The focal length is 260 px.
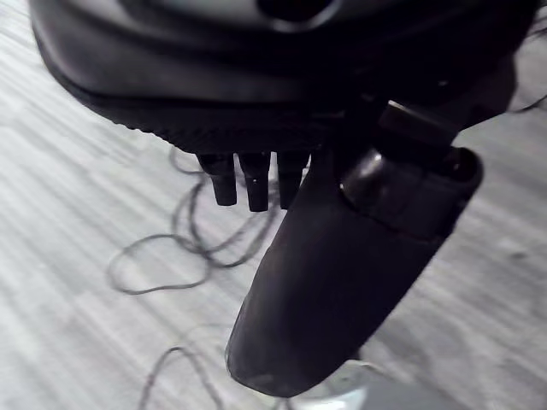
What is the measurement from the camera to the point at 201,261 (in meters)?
0.646

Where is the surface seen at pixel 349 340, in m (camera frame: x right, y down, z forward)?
(0.021, 0.041, 0.085)

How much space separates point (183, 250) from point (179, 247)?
0.050 ft

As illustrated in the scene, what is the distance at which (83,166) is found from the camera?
2.546ft

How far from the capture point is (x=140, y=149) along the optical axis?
0.776 metres

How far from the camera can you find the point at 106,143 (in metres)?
0.797

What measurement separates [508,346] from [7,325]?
114.8 cm

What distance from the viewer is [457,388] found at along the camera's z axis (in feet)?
1.665

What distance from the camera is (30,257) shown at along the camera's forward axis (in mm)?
690

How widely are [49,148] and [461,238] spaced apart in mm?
1195

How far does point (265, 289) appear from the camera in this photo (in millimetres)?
88

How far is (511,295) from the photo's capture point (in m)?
0.540

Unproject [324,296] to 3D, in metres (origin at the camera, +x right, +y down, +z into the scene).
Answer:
(0.011, 0.024, 0.076)

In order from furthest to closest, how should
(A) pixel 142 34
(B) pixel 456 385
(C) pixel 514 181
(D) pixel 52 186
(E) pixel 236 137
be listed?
1. (D) pixel 52 186
2. (C) pixel 514 181
3. (B) pixel 456 385
4. (E) pixel 236 137
5. (A) pixel 142 34

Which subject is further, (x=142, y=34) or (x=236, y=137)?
(x=236, y=137)

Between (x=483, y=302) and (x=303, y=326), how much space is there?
0.633m

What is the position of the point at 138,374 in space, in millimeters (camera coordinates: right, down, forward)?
(-326, 353, 571)

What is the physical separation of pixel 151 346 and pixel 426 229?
693 mm

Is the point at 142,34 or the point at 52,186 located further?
the point at 52,186

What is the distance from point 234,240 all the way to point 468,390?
584 mm

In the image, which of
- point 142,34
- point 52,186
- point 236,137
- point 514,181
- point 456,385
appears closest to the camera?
point 142,34

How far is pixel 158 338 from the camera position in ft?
1.947

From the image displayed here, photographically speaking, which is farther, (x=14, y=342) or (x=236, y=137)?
(x=14, y=342)
